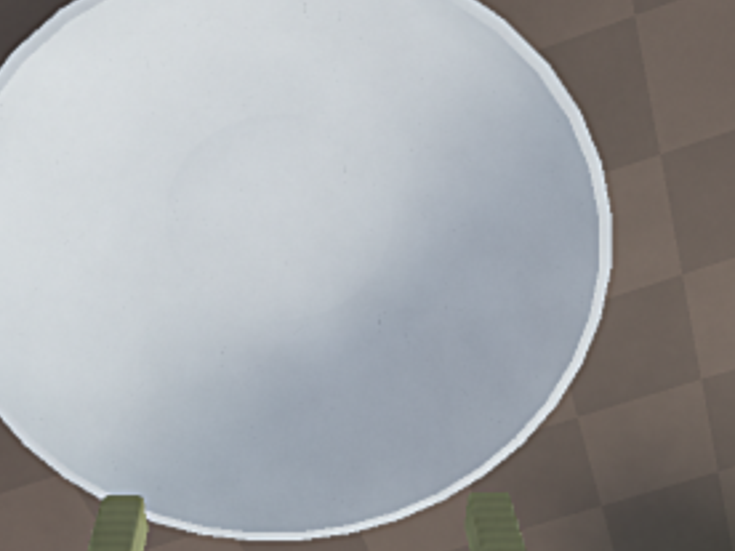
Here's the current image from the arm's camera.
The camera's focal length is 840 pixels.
Q: Please report the distance between the lens and point <651, 381>. [cm] Answer in JSON.
A: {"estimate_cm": 30.7}
Q: The bowl at <275, 240> — depth (cm)? Answer in JSON.
A: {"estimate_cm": 26.1}
Q: Can you tell how far point <113, 150> is from the camera (cm)? Answer in JSON.
A: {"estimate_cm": 23.7}
Q: From this vantage point, how far off is point <616, 62> (cm)? Answer in JSON.
A: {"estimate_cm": 25.0}
Q: Work out how far point <6, 161> is from the camera's viewpoint. [cm] Answer in JSON.
A: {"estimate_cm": 21.5}
Q: How far off is point <315, 544> from whoever took this picture (cm)? Answer in JSON.
A: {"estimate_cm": 32.7}
Q: Estimate the camera's range to point <41, 544>. [cm] Answer in JSON.
A: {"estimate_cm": 31.4}
Q: How far is it from the bowl at <275, 240> over to point <651, 381> (cm)? Answer in JSON.
A: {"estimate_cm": 14.4}
